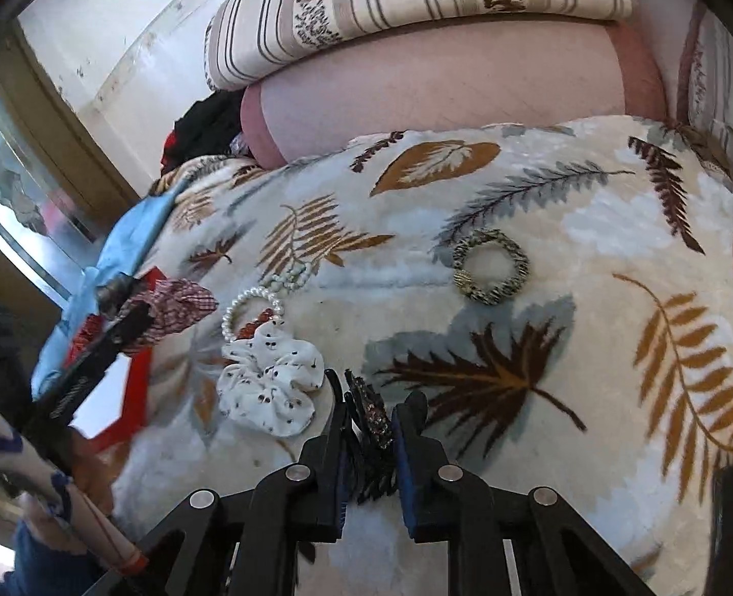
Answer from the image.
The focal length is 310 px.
How far away does the spot at (468, 429) sit from the point where this was shot? Use m. Format: JSON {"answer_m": 0.160}
Please report the distance between the lens and the spot at (202, 207). Use m. Format: JSON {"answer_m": 0.544}
Estimate the true distance between the spot at (601, 497) and the spot at (581, 245). Use m. Format: JSON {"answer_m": 0.178}
If I'm looking through this camera, how far away is the spot at (601, 497)? Use m. Format: JSON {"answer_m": 0.102}
